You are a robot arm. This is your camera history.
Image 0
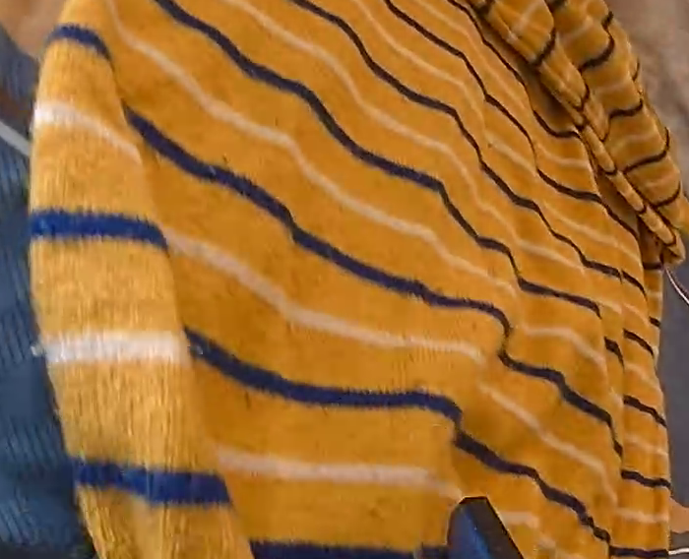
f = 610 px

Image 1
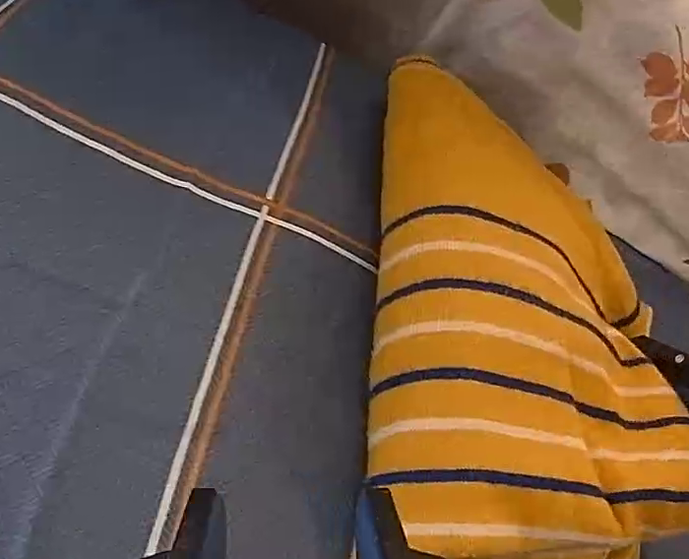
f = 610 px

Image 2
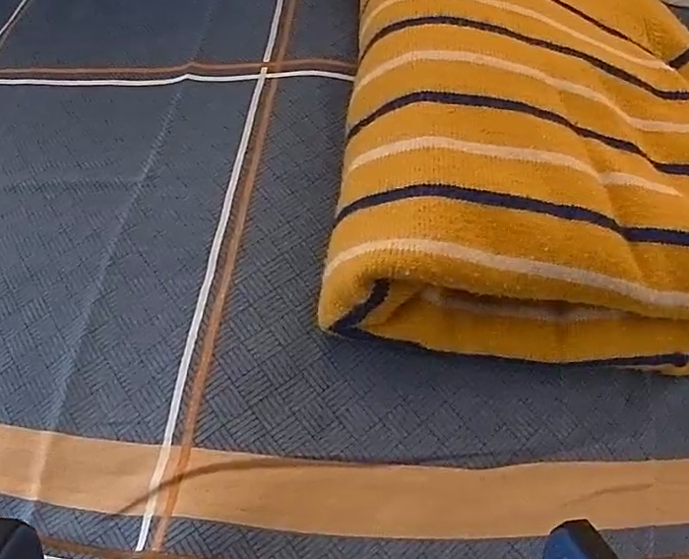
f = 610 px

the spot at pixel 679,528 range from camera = 18.4 cm
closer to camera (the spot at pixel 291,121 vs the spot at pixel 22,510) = The spot at pixel 22,510
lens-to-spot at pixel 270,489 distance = 18.4 cm
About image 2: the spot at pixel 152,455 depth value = 18.7 cm
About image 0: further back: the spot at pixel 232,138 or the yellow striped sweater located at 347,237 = The yellow striped sweater located at 347,237
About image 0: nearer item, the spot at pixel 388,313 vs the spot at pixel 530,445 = The spot at pixel 388,313
